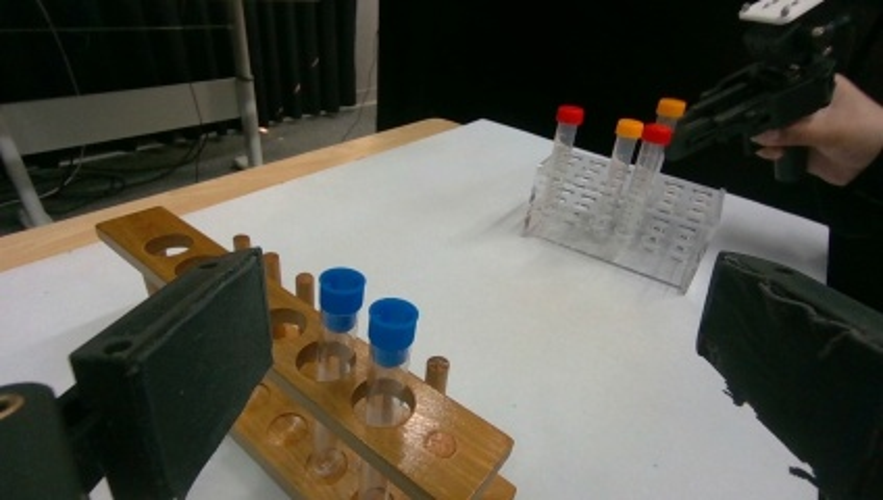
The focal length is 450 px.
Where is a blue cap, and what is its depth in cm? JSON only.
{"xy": [394, 313], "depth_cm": 15.0}
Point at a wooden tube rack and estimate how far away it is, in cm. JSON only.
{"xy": [440, 455], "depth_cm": 14.7}
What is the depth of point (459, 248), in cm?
41.9
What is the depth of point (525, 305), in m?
0.357
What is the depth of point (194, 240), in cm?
23.8
